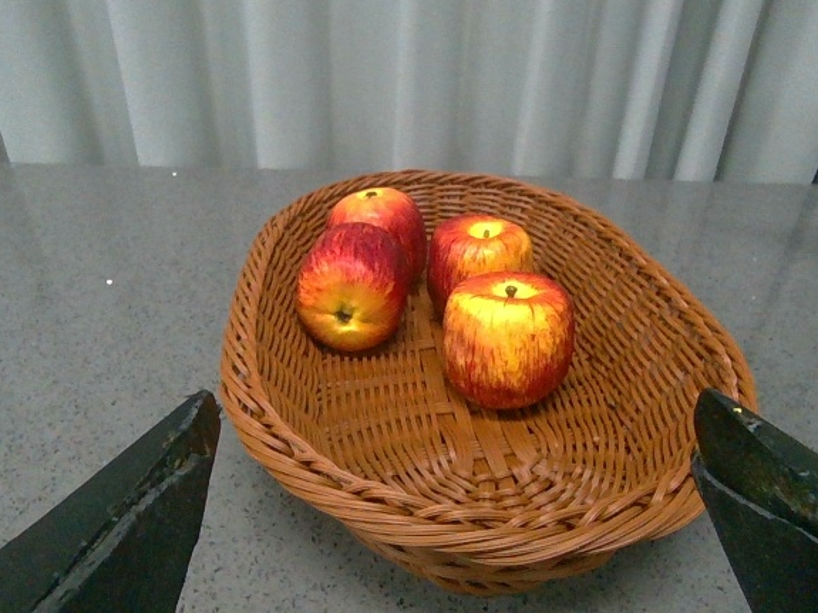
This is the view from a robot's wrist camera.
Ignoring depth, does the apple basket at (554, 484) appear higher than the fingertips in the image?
Nope.
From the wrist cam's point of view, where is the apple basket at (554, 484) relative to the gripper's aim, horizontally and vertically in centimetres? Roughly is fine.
Right: 6cm, then down: 13cm.
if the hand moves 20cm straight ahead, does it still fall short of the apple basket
Nope.
